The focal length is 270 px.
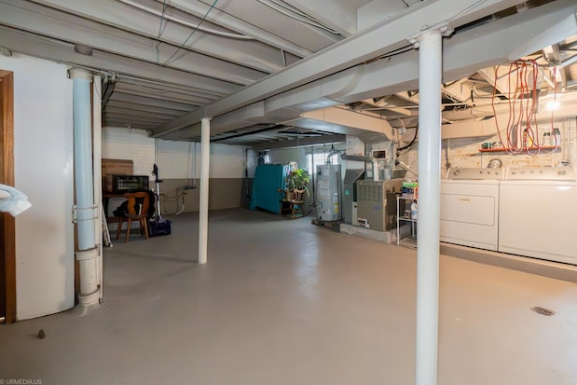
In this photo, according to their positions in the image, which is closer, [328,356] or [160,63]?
[328,356]

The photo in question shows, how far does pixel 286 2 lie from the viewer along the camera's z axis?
1.61 meters

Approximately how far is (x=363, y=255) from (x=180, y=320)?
2703 millimetres

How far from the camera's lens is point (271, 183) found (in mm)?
8215

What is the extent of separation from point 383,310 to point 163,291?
7.34ft

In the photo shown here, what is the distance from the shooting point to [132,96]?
3.79 m

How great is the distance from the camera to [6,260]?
228 centimetres

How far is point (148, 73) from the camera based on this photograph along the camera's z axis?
2.81 m

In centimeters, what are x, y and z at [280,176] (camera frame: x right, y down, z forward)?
(-24, -47, 796)

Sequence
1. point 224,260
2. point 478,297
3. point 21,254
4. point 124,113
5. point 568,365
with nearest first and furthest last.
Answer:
point 568,365, point 21,254, point 478,297, point 224,260, point 124,113

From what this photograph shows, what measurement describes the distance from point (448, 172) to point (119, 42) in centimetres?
485

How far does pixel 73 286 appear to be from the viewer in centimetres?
258

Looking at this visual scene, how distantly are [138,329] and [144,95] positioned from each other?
286cm

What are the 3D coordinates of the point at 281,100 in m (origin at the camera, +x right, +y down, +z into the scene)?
(-0.08, -1.11, 3.26)

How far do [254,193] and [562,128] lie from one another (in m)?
7.14

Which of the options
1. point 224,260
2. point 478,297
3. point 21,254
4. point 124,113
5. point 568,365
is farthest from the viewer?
point 124,113

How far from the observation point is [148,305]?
2.64 metres

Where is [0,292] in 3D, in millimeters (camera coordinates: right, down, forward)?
(-2480, 857, 2399)

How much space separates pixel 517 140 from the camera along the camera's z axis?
4191 mm

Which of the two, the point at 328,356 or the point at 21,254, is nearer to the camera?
the point at 328,356

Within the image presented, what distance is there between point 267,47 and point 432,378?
272cm

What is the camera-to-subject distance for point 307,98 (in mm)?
2907

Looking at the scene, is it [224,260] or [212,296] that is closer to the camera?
[212,296]
